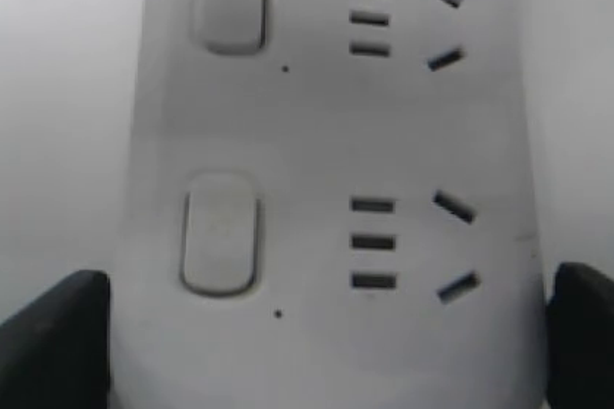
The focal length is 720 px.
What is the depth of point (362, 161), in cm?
12.4
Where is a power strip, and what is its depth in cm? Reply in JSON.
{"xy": [381, 329], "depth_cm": 11.5}
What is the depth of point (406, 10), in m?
0.14
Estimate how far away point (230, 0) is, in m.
0.13
